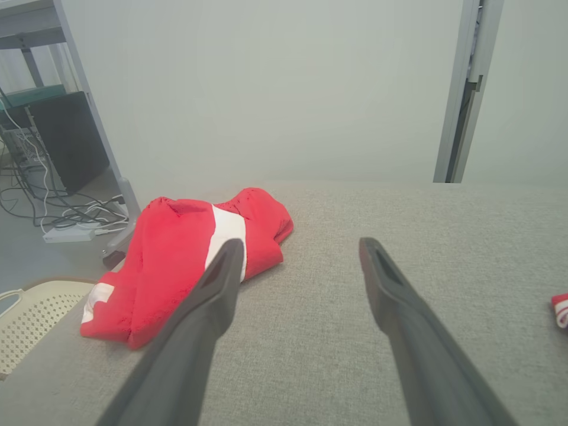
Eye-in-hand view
How much depth separates the surface at (503, 298) from the surface at (544, 71)?
1: 187 mm 2: 335 mm
2

Is the gap between the camera and the surface at (123, 106) smaller than 600 mm?
1: Yes 2: No
2

Compare the depth of the surface at (442, 145) and the surface at (241, 376). Which is farther?
1: the surface at (442, 145) 2: the surface at (241, 376)
1

So how far away from us is the surface at (187, 105) in this picture?
1: 805 mm 2: 1494 mm 3: 433 mm 4: 2774 mm
1

What distance is the surface at (222, 382) from the camera at?
1: 414 mm 2: 198 mm
2

